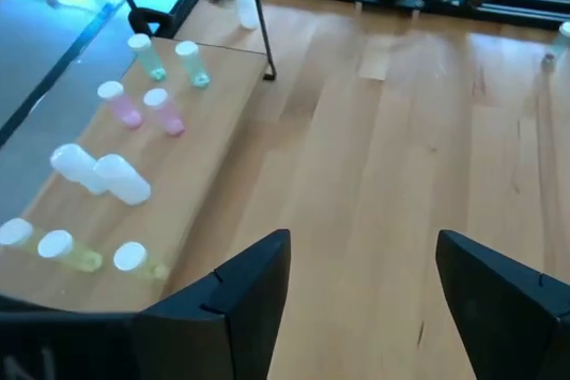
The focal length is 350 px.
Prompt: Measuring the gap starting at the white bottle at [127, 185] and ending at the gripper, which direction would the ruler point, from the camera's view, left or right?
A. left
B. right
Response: B

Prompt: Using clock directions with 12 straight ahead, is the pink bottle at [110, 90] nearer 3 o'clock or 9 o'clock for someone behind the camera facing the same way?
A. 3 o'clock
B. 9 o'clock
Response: B

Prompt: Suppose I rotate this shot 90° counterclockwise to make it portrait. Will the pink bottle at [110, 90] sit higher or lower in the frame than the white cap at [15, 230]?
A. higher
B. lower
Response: A

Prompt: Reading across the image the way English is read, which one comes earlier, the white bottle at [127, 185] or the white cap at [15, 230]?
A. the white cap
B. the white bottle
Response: A

